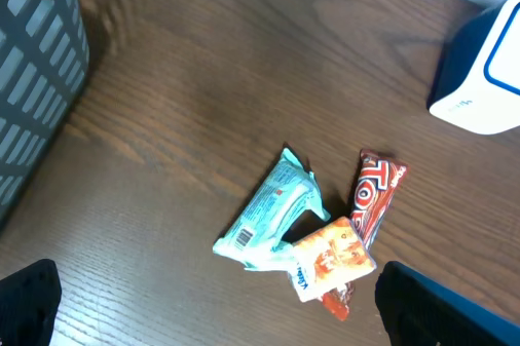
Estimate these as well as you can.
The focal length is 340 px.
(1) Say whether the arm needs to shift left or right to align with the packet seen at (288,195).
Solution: right
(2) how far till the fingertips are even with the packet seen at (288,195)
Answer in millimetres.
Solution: 198 mm
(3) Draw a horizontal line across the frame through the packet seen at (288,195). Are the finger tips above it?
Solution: no
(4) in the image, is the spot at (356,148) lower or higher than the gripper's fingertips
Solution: higher
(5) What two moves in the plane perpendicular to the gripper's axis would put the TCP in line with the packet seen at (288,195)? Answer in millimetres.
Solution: right by 68 mm, then down by 95 mm
